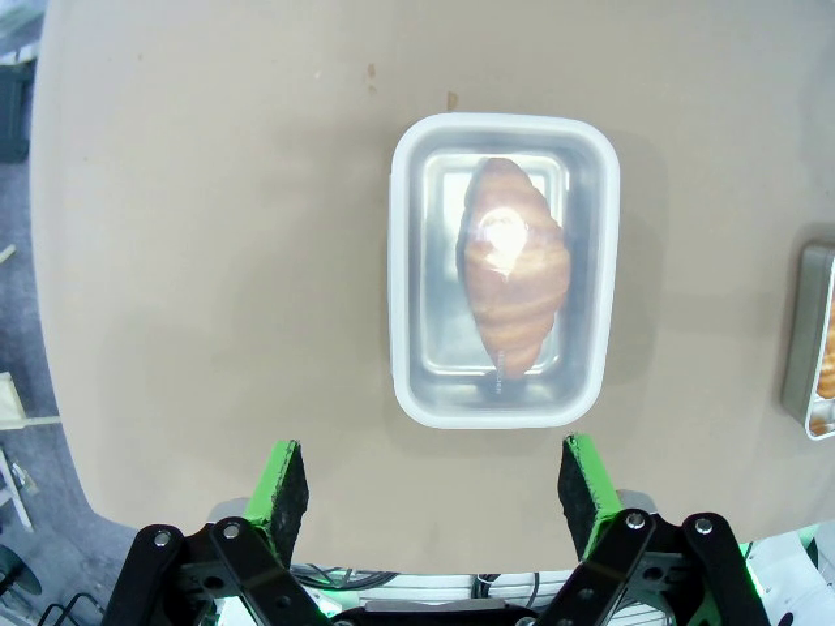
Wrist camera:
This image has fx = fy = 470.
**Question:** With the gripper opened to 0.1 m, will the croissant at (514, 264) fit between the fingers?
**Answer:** Yes

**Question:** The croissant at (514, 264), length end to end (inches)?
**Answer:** Maybe 5.2 in.

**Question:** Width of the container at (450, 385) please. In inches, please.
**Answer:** It measures about 5.5 in.

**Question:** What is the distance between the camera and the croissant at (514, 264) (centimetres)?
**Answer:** It's about 28.0 cm away.

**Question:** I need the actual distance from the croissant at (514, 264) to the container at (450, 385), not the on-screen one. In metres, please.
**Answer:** About 0.114 m apart.

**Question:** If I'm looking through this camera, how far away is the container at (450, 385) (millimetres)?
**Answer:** Looks like 351 mm.

